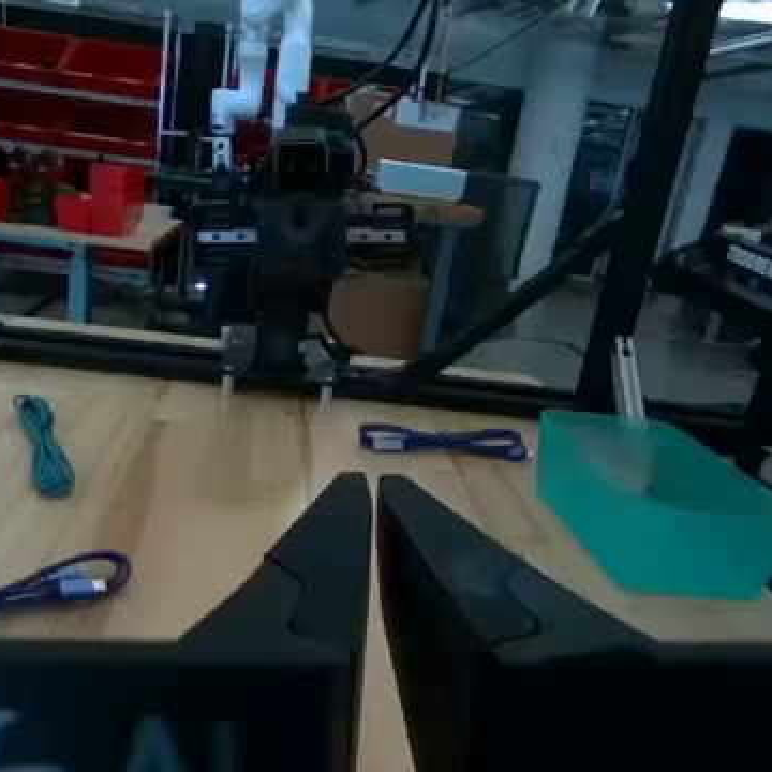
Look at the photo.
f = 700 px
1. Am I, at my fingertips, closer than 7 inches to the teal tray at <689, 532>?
No.
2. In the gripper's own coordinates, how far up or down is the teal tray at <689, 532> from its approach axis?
7.2 inches down.
